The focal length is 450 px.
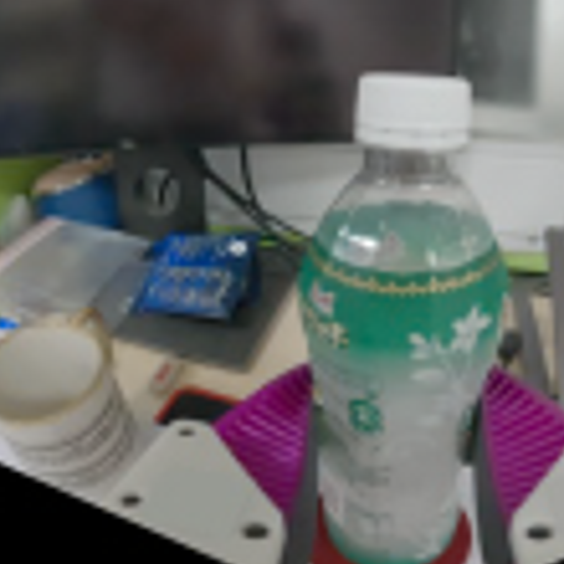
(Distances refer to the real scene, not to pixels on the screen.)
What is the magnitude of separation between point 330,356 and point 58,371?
0.215 metres

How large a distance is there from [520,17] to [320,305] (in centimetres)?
40.6

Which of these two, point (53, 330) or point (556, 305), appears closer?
point (53, 330)

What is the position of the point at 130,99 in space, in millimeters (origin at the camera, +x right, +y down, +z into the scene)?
(-135, -143, 343)

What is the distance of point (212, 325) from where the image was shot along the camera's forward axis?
1.280 ft

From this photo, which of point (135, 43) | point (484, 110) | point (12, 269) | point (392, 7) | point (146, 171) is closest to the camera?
point (392, 7)

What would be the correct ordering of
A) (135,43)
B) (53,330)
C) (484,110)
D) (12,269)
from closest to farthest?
1. (53,330)
2. (135,43)
3. (12,269)
4. (484,110)

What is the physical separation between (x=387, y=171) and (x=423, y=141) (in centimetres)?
1.2

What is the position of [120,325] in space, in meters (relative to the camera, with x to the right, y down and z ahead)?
(-0.149, 0.045, 0.392)

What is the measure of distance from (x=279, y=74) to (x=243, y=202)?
0.153 meters

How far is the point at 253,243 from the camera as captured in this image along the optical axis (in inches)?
16.18

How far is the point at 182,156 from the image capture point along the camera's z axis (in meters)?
0.432

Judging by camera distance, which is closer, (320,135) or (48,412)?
(48,412)

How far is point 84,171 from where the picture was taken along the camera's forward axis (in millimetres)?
477

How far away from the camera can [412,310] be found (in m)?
0.096

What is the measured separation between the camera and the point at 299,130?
0.354m

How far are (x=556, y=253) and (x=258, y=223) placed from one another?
11.30 inches

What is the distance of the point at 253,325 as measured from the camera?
38.8 centimetres

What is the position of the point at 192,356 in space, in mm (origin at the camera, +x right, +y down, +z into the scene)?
(-75, 62, 362)

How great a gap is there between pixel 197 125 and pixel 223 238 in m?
0.109

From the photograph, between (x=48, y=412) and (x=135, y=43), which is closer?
(x=48, y=412)

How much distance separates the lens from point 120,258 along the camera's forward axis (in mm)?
393

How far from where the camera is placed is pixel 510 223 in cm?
40.4
